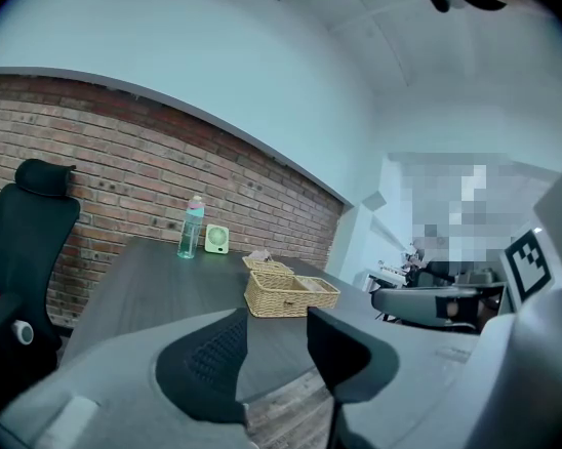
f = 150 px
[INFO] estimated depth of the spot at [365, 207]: 162.4 cm
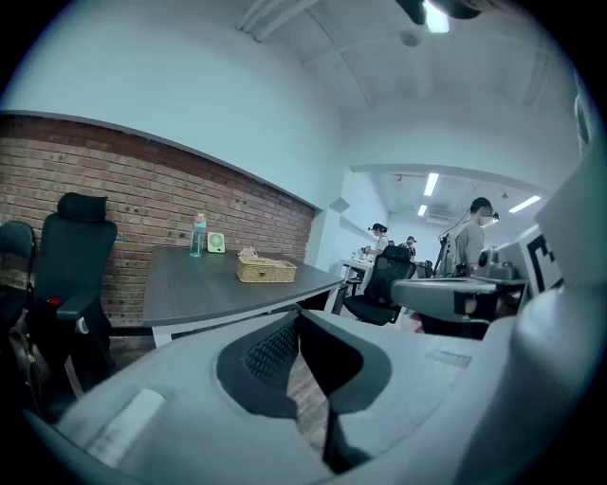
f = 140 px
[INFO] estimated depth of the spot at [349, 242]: 301.4 cm
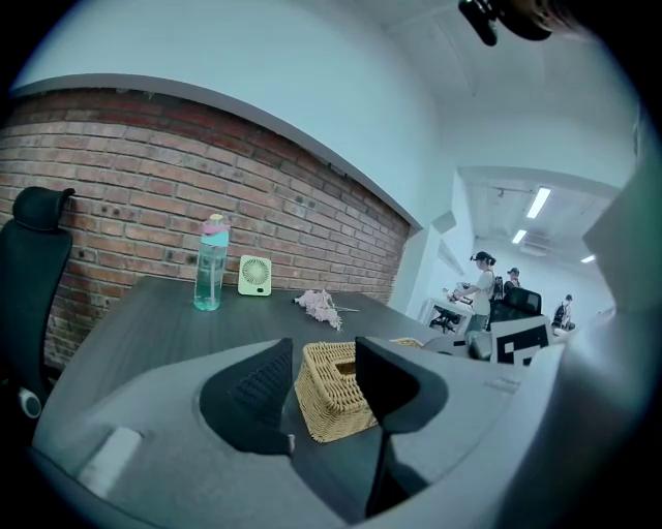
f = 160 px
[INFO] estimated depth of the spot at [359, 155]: 68.9 cm
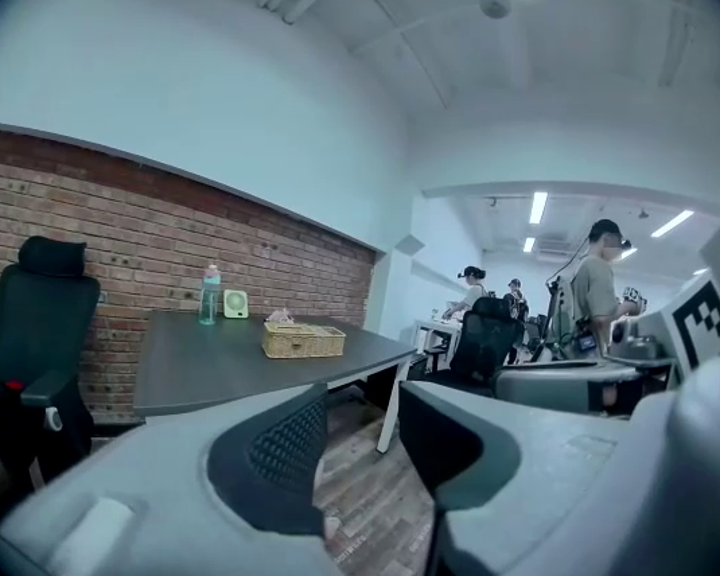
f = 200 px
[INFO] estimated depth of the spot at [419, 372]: 163.9 cm
